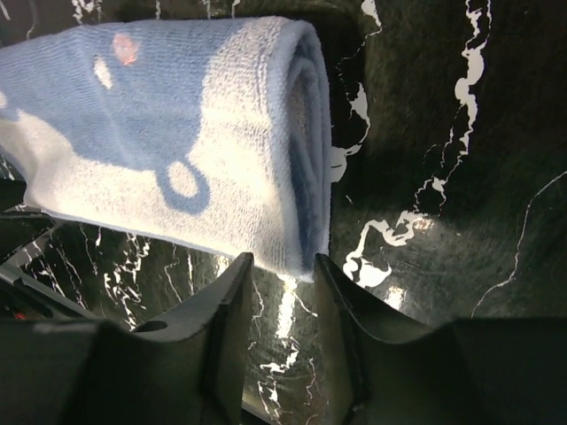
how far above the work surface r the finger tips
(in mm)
37 mm.
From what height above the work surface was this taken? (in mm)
140 mm.
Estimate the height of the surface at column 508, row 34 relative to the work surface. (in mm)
0 mm.
